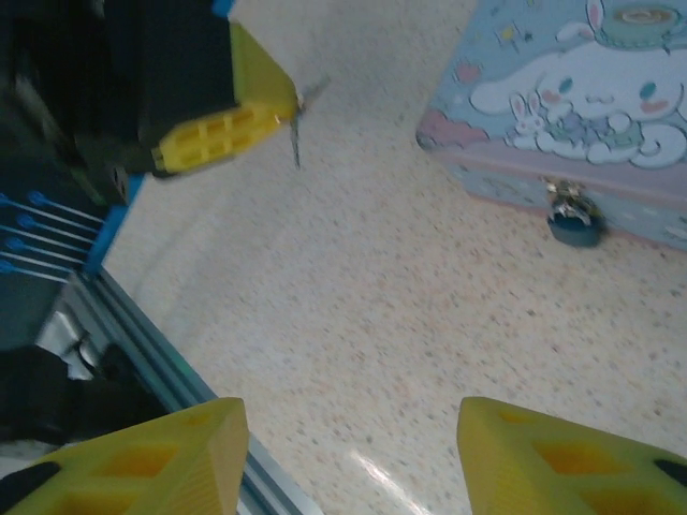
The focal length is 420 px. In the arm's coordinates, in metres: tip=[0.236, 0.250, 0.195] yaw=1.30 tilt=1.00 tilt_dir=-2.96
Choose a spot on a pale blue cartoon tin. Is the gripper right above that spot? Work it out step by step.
Pale blue cartoon tin: pixel (559, 90)
Going straight down, the gripper lands at: (537, 427)
Gap right in the image ≈ 0.054 m
Gap up in the image ≈ 0.151 m
Image right, in the arm's axes = (cos(yaw), sin(yaw)) = (cos(1.30), sin(1.30)) = (0.267, 0.964)
Image up, in the arm's axes = (-sin(yaw), cos(yaw)) = (-0.964, 0.267)
Move = gap right × image right + gap up × image up = 0.054 × (0.267, 0.964) + 0.151 × (-0.964, 0.267) = (-0.131, 0.092) m
New position = tip + move = (0.236, 0.250) + (-0.131, 0.092) = (0.105, 0.342) m
Length of the move = √((-0.131)² + 0.092²) = 0.160 m
Lined up (within 0.02 m)? 0.160 ≥ 0.02, so no
